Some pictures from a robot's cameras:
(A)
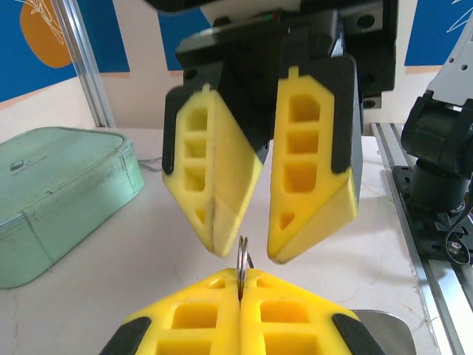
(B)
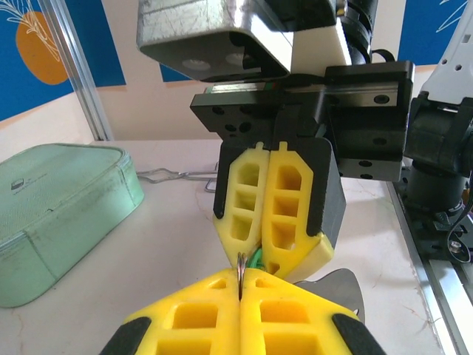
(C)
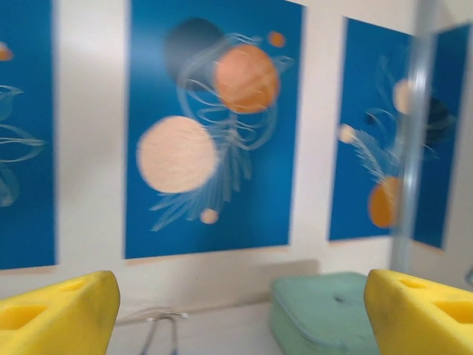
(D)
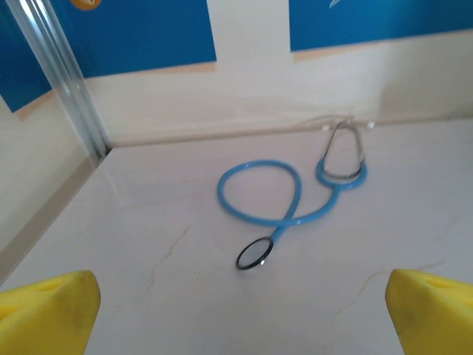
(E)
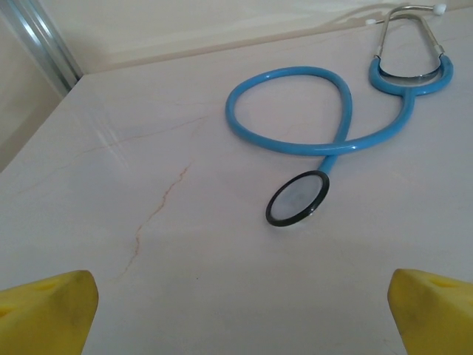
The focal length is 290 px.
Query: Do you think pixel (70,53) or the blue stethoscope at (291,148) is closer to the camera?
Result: The blue stethoscope at (291,148)
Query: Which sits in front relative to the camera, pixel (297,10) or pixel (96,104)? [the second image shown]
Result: Pixel (297,10)
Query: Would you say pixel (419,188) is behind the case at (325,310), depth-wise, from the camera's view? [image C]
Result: Yes
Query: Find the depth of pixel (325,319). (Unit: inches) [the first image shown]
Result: 2.4 inches
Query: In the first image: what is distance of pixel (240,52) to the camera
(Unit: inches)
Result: 4.8 inches
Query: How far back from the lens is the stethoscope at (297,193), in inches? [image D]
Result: 14.9 inches
